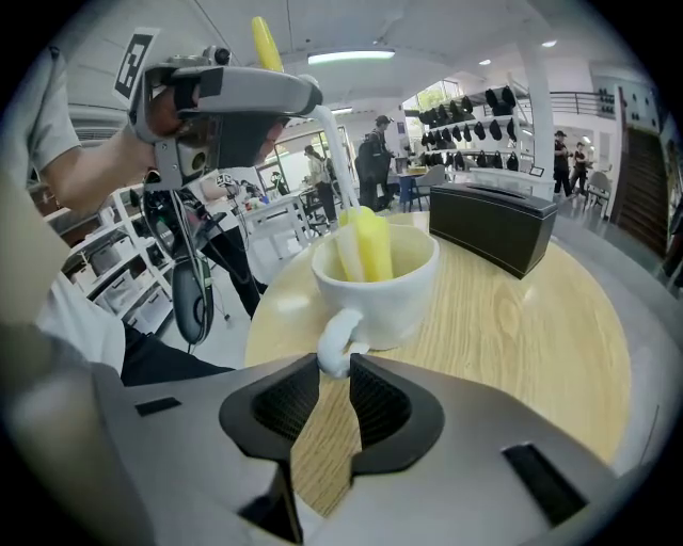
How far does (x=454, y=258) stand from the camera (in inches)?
9.38

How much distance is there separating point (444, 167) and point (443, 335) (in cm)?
257.9

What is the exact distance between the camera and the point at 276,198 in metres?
1.448

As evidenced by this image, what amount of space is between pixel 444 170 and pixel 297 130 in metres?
5.093

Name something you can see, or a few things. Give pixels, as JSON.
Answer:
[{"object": "white ceramic cup", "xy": [386, 315]}]

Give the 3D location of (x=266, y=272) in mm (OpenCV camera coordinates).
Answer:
(-991, -22, 2102)

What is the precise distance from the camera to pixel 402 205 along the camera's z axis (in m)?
2.542

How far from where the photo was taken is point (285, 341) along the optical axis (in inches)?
7.48

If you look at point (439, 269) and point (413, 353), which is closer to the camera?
point (413, 353)

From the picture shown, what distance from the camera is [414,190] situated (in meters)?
2.224

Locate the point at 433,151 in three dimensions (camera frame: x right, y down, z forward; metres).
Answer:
(1.826, -2.353, 2.404)

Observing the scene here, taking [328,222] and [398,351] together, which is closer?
[398,351]

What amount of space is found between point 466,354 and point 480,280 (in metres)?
0.121

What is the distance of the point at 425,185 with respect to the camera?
1.932 metres

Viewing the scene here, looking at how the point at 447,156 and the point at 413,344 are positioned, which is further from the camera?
the point at 447,156

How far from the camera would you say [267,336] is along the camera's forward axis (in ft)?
0.667

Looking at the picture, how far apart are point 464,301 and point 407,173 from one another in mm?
2758

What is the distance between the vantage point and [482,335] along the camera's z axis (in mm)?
128
